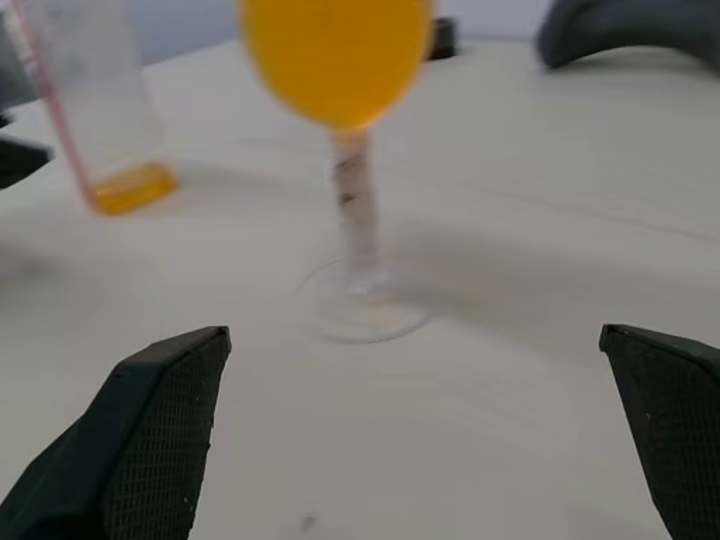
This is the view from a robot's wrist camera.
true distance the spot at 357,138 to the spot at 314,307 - 8.5 centimeters
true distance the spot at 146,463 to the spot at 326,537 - 9.6 centimeters
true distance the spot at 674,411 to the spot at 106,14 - 35.0 centimeters
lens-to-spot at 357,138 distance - 20.4 centimeters
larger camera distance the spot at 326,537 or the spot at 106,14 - the spot at 106,14
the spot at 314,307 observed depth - 25.4 centimeters
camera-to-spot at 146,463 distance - 6.4 centimeters
